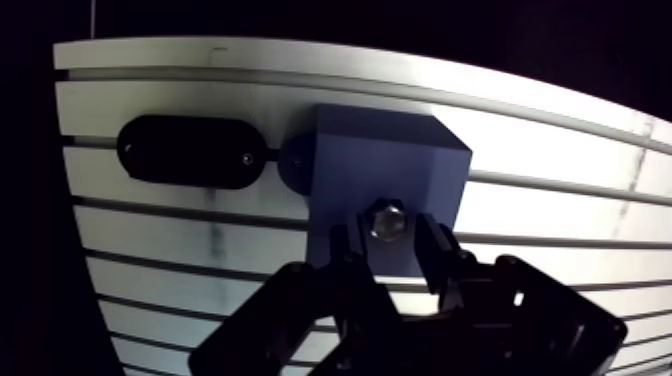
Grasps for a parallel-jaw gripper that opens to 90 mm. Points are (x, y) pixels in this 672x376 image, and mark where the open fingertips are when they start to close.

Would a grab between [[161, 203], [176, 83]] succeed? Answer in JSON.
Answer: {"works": true}

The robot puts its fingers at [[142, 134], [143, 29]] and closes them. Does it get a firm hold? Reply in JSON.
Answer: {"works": false, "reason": "finger_hits_object"}

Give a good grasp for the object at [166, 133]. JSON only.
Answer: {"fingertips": [[174, 85], [186, 204]]}

